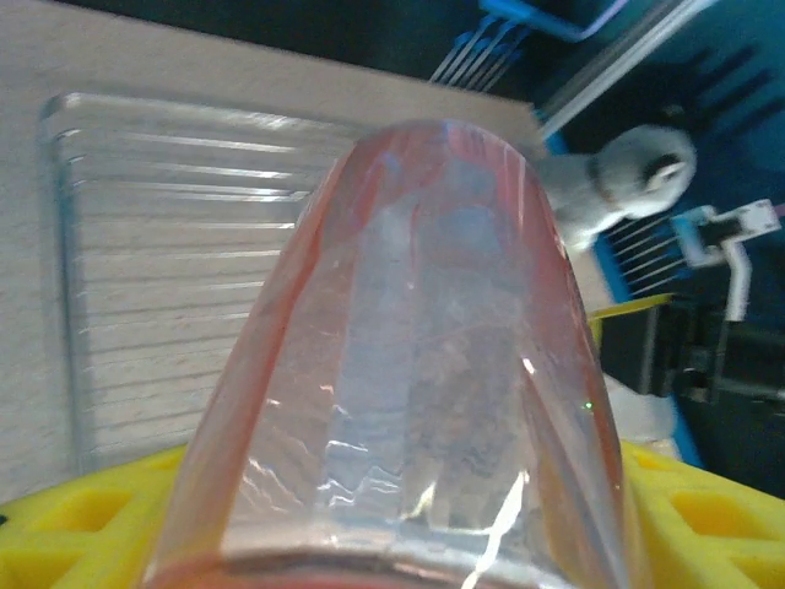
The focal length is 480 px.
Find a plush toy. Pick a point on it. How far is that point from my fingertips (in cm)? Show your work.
Where the fingertips would meet: pixel (398, 469), depth ~ 9.3 cm
Plush toy: pixel (635, 178), depth ~ 58.4 cm
Forward = object depth - fingertip depth = 58.4 - 9.3 = 49.1 cm
Right of the fingertips ~ 29.9 cm
Down from the fingertips ~ -17.6 cm
Distance = sqrt(forward**2 + right**2 + down**2) = sqrt(49.1**2 + 29.9**2 + (-17.6)**2) = 60.1 cm
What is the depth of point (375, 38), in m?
0.635
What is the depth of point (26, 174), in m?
0.401
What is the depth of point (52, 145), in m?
0.421
